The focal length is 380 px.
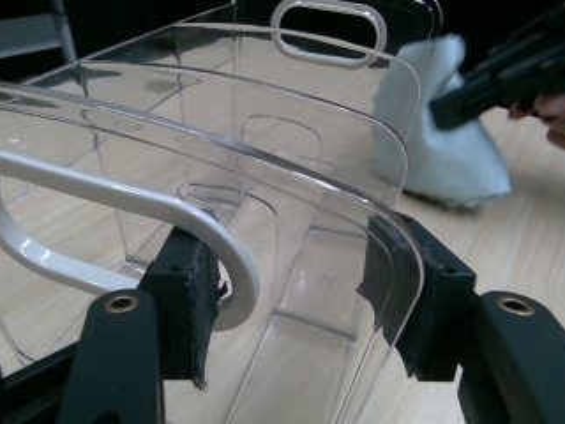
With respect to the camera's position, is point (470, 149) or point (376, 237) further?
point (470, 149)

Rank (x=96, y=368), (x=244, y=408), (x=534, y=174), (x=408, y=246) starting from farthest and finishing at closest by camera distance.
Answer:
(x=534, y=174) > (x=244, y=408) > (x=408, y=246) > (x=96, y=368)

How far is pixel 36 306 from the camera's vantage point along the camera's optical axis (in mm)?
205

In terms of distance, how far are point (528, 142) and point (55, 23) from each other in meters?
2.108

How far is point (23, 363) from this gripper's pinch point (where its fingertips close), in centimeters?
16.2

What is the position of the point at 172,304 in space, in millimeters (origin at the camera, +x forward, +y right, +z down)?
(72, -21, 18)

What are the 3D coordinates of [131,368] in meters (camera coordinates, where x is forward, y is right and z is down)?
(0.052, -0.021, 0.022)

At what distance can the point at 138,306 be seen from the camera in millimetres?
65

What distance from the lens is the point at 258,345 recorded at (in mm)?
201

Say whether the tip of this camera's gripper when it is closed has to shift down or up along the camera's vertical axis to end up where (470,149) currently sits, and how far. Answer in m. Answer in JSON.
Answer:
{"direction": "up", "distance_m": 0.052}

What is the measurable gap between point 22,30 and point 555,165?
7.003ft

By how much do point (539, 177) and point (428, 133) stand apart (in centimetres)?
16.4

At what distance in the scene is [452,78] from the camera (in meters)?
0.264

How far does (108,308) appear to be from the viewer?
6.5 centimetres

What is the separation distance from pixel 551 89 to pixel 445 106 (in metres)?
0.060

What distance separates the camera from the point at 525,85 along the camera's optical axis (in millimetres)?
251

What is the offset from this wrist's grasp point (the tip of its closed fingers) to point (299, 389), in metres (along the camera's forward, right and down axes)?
(0.071, 0.005, 0.078)

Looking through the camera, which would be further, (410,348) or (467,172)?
(467,172)

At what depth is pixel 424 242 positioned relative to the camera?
8.3cm

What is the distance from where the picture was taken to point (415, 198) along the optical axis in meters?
0.324

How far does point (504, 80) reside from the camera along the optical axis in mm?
253

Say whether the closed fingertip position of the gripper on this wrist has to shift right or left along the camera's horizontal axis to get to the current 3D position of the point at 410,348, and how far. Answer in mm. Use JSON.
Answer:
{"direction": "right", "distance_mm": 25}

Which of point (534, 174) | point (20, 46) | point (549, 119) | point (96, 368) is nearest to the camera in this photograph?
point (96, 368)

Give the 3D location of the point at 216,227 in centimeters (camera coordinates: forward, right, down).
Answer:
(8.2, -1.4, 0.3)

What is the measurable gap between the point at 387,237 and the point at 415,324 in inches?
0.77

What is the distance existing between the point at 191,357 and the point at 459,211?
290 millimetres

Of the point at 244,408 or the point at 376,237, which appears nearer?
the point at 376,237
